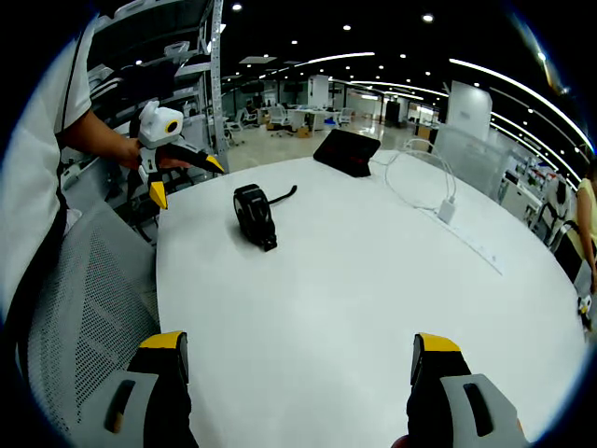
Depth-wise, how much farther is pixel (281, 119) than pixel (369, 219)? Approximately 3.794 m.
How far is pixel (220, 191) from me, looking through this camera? Approximately 0.488 m.
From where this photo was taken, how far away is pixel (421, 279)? Approximately 0.266 m.
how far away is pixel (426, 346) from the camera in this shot Approximately 0.080 m.
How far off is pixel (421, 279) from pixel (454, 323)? Approximately 0.093 m.
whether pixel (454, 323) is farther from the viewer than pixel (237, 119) No.
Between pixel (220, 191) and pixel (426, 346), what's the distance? Approximately 0.530 m.
